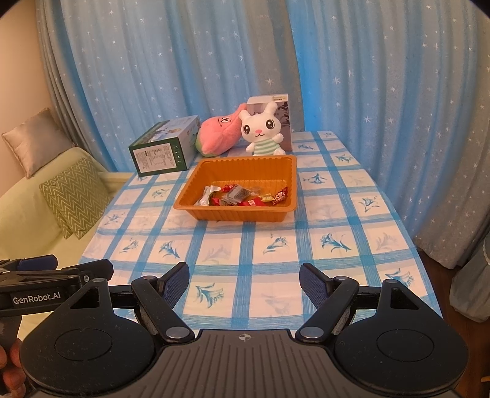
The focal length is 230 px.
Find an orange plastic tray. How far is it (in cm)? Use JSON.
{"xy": [198, 174], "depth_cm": 62.0}
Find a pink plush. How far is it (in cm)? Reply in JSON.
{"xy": [218, 135], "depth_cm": 75.3}
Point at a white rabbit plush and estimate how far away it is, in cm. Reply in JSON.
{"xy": [263, 132], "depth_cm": 65.4}
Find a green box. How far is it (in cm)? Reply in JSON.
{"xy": [162, 148], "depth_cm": 72.6}
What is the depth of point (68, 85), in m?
1.010
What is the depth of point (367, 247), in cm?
41.4
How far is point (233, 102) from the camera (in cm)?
96.1
